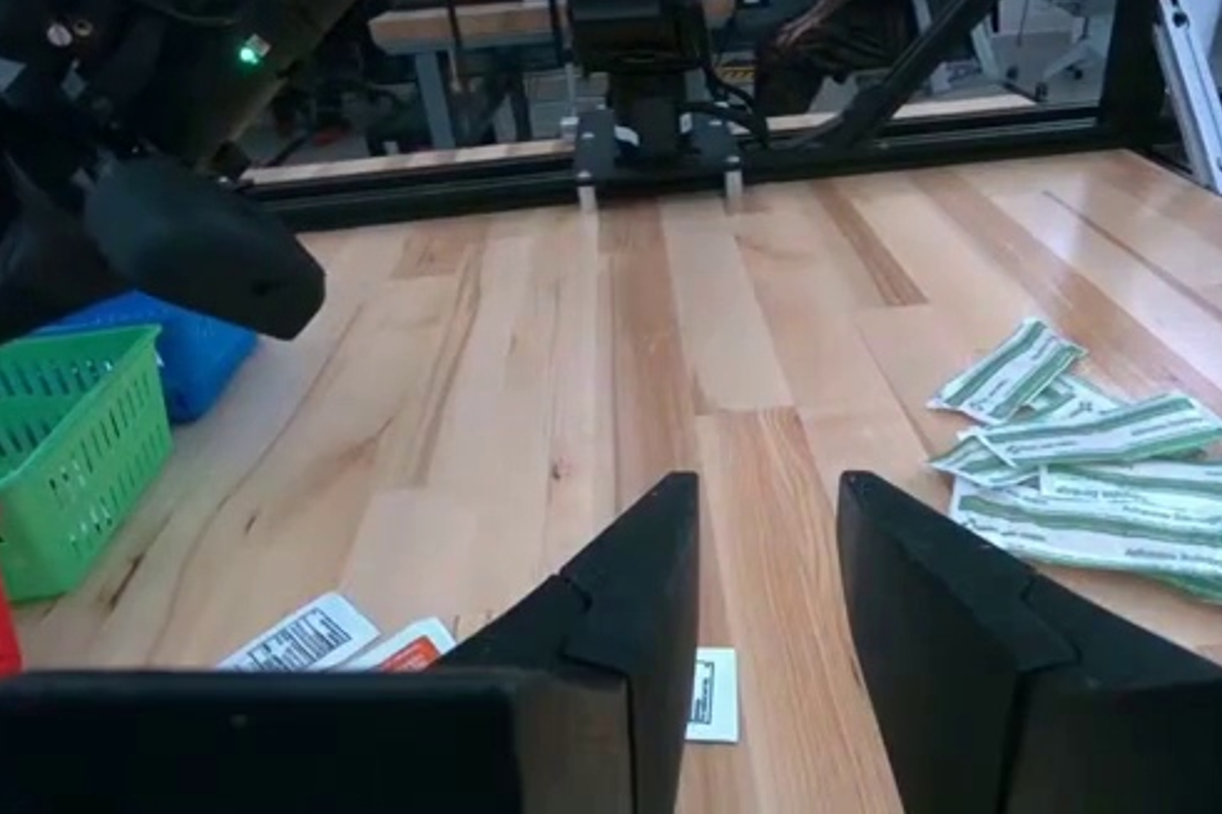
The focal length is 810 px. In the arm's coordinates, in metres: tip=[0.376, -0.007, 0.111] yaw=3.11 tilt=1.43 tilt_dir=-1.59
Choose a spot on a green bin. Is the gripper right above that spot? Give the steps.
Green bin: at (1, 439)
Where the gripper would land: below the picture
Error right in the picture: about -0.325 m
Error up in the picture: about 0.204 m
Picture right, in the arm's axes = (cos(yaw), sin(yaw)) = (cos(3.11), sin(3.11)) = (-1.000, 0.032)
Picture up, in the arm's axes = (-sin(yaw), cos(yaw)) = (-0.032, -1.000)
Move = error right * picture right + error up * picture up = -0.325 * (-1.000, 0.032) + 0.204 * (-0.032, -1.000) = (0.318, -0.214) m
New position = tip + move = (0.376, -0.007) + (0.318, -0.214) = (0.694, -0.221) m
Length of the move = sqrt(0.318^2 + (-0.214)^2) = 0.383 m
Lined up (within 0.02 m)? 0.383 >= 0.02, so no
